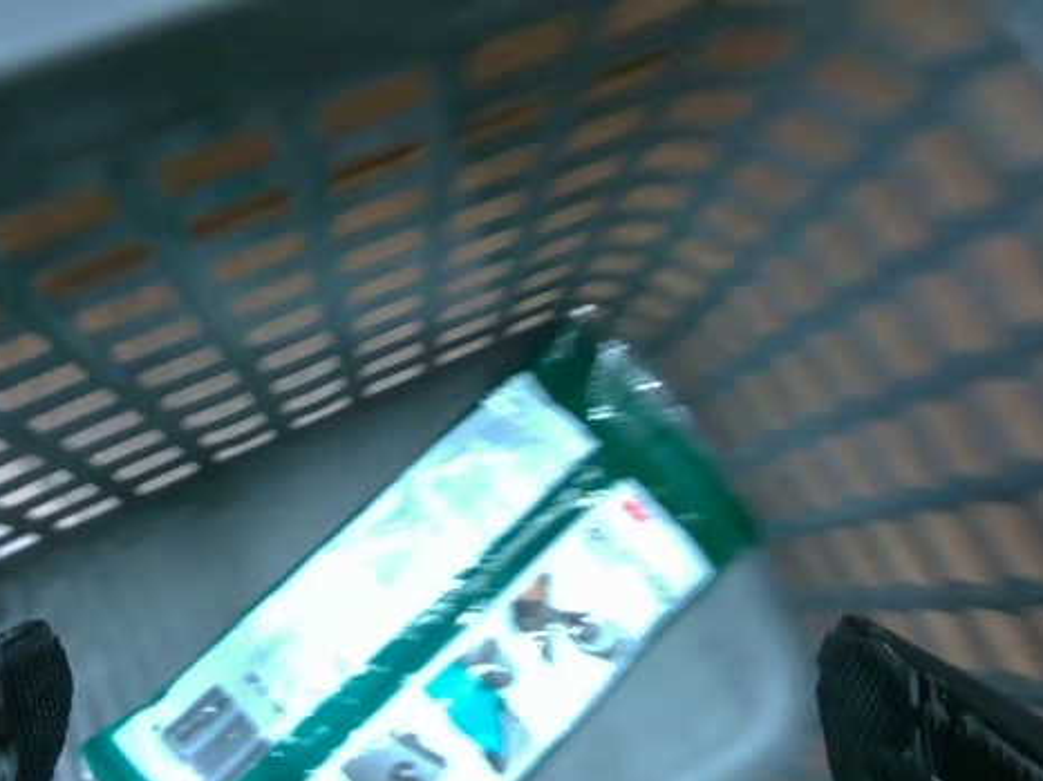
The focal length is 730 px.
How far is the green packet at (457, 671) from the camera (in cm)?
32.1
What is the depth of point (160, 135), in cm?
14.2
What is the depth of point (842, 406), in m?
0.261
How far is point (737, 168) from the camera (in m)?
0.239
